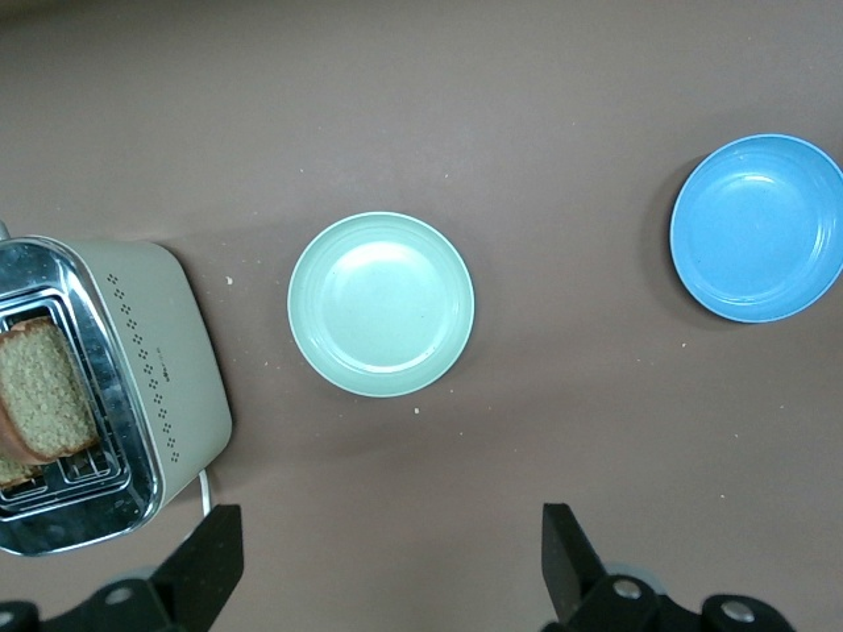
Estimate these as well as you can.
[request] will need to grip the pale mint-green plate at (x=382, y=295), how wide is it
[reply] The pale mint-green plate at (x=382, y=295): about 7.9 inches.
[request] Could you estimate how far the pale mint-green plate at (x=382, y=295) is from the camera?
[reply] I'd estimate 22.1 inches.
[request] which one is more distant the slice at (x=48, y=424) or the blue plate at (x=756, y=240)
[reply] That's the blue plate.
